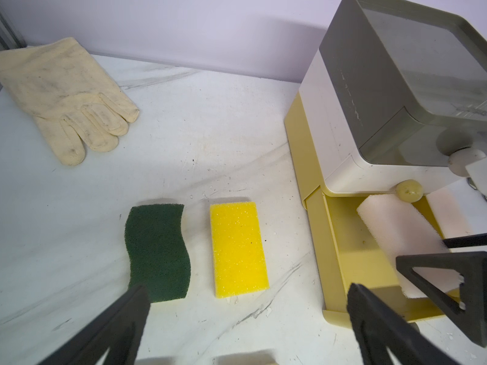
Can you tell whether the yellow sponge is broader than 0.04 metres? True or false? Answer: true
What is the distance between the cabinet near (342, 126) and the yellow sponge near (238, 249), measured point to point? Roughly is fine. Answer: roughly 0.20 metres
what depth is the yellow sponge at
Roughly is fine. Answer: roughly 0.28 metres
